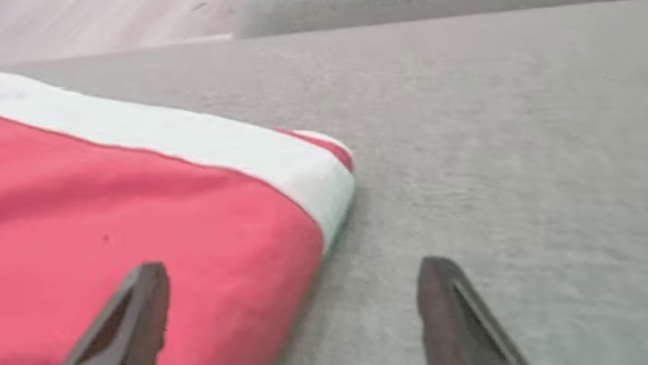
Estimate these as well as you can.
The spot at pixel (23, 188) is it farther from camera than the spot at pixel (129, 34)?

no

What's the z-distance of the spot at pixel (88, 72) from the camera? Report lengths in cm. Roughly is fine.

33cm

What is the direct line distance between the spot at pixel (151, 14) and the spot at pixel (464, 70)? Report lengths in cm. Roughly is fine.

126cm

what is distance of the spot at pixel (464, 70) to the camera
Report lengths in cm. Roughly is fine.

25cm

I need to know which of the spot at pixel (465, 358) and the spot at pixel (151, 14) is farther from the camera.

the spot at pixel (151, 14)

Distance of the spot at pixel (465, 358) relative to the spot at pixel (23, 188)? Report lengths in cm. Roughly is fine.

13cm

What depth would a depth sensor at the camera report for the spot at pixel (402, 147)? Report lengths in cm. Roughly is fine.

21cm

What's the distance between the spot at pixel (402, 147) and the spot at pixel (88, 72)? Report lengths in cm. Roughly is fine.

20cm

